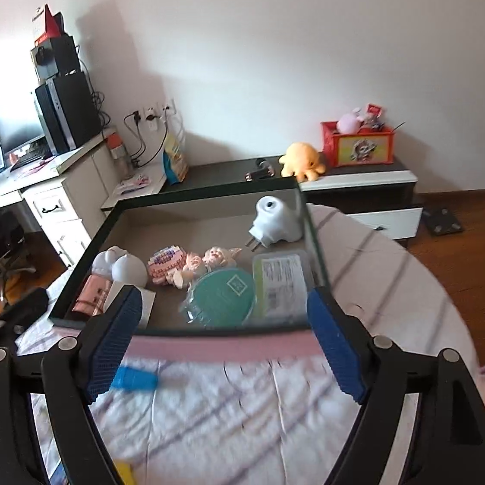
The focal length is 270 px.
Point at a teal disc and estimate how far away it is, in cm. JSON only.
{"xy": [224, 299], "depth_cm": 23.0}
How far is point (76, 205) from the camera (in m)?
1.027
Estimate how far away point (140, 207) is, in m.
0.406
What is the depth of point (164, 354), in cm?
21.9
